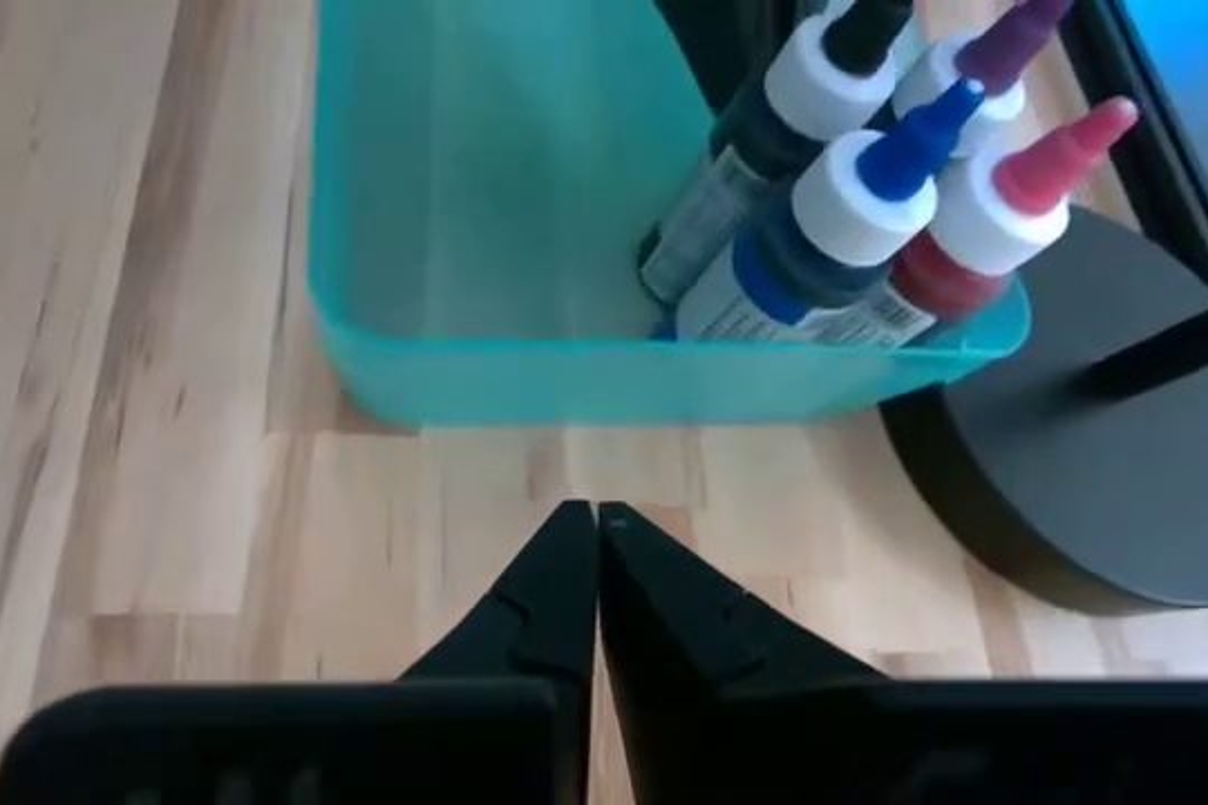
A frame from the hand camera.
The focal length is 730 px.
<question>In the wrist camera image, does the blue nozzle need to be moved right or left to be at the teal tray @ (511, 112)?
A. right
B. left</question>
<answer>B.</answer>
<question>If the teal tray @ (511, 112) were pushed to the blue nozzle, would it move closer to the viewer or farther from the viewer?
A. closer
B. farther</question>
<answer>A.</answer>
